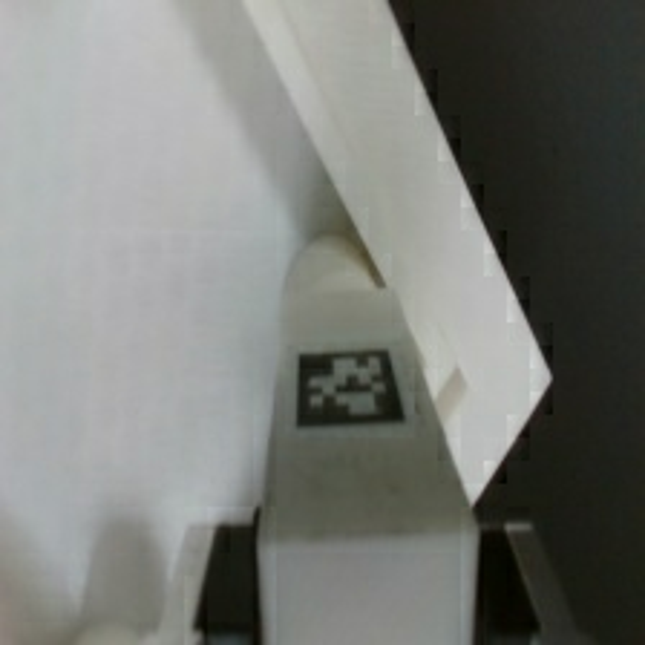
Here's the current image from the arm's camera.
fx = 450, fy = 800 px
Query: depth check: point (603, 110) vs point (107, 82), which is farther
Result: point (603, 110)
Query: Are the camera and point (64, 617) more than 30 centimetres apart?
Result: Nope.
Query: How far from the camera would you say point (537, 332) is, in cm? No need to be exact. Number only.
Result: 17
